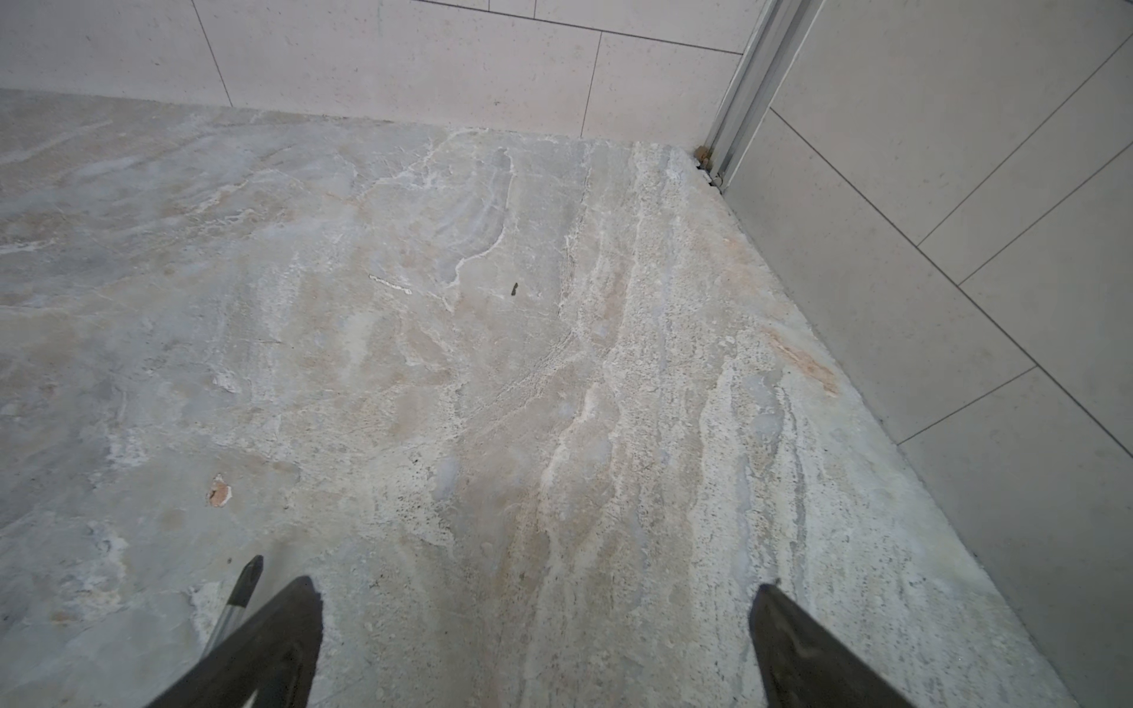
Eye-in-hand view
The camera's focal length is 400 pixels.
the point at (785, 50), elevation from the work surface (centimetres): 9
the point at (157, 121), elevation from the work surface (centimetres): 0
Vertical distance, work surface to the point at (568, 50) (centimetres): 6
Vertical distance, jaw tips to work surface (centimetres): 7
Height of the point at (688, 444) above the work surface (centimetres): 0
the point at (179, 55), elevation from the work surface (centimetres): 3
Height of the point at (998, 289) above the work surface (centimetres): 6
